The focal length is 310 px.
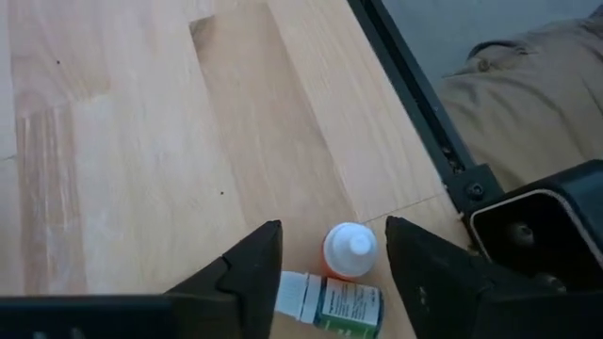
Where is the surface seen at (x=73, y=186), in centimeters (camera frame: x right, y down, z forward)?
(-10.4, 0.6, 13.6)

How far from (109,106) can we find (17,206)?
2.30 inches

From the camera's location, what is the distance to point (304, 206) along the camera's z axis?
135 mm

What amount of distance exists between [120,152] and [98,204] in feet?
0.084

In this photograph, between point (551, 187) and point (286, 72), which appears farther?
point (286, 72)

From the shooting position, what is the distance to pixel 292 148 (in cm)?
14.3

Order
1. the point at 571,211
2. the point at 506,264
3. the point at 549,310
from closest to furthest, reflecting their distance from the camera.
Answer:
1. the point at 549,310
2. the point at 571,211
3. the point at 506,264

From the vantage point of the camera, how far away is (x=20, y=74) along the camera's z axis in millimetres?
155

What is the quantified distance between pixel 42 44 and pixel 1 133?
0.052 m

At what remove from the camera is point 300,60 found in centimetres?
15.9

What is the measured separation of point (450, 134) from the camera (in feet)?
0.484

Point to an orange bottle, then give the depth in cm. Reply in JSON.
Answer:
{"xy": [350, 250], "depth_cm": 9.1}

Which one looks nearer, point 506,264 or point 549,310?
point 549,310

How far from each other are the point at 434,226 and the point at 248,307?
9.7 cm

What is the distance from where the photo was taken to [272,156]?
142 mm

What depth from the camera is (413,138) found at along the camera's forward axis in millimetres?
146

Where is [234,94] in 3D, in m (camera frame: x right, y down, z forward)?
(-0.035, -0.039, 0.152)

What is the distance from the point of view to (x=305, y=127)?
0.482 feet

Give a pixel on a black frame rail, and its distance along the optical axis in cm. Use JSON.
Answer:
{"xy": [415, 104], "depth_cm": 15.3}
